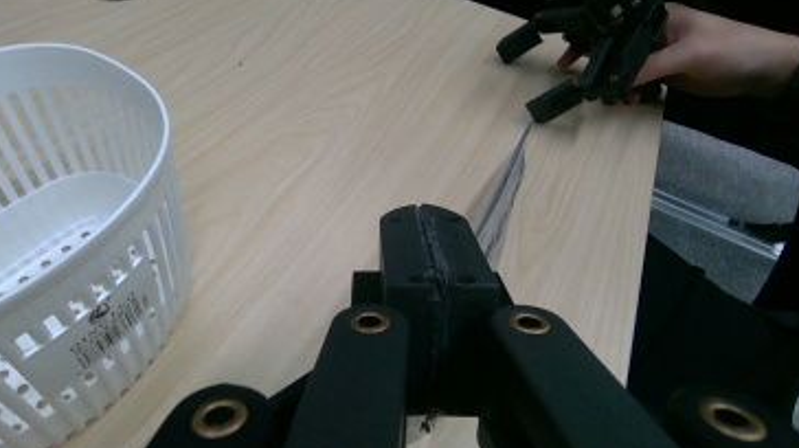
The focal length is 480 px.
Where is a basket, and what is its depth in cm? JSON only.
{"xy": [49, 240], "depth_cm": 25.1}
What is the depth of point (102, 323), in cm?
16.3
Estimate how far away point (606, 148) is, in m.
0.395
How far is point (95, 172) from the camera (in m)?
0.250
